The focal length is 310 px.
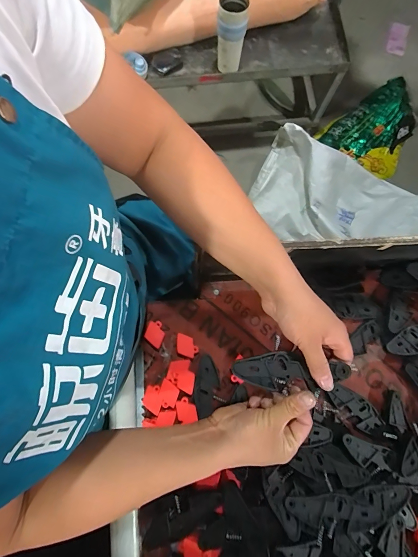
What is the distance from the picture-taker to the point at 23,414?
188 mm

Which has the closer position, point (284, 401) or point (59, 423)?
point (59, 423)

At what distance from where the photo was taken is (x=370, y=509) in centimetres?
41.2

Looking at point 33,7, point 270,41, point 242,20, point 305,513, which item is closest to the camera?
point 33,7

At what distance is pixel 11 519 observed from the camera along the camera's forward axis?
0.875 feet

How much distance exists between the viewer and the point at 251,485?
45.5cm

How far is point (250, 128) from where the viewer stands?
4.330 ft

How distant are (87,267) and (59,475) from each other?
0.730ft

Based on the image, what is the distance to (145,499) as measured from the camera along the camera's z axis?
11.94 inches

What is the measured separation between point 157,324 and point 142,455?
0.207m

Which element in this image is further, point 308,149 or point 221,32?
point 308,149

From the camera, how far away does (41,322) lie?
0.669 ft

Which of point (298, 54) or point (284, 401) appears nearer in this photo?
point (284, 401)

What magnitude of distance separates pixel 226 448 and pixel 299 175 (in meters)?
1.196

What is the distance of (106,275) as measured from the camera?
0.803 feet

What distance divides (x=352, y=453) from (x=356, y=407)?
2.66 inches

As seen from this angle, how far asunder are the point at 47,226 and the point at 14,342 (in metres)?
0.074

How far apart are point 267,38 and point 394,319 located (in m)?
1.041

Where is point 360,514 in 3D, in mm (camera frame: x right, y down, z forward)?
(201, 314, 407)

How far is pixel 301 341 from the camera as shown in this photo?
316mm

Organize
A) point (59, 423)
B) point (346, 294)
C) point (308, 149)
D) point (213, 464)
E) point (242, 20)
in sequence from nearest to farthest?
1. point (59, 423)
2. point (213, 464)
3. point (346, 294)
4. point (242, 20)
5. point (308, 149)

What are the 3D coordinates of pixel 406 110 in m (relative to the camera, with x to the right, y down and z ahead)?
(0.809, -0.690, 1.257)

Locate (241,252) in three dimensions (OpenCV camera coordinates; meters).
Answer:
(0.034, -0.027, 0.319)
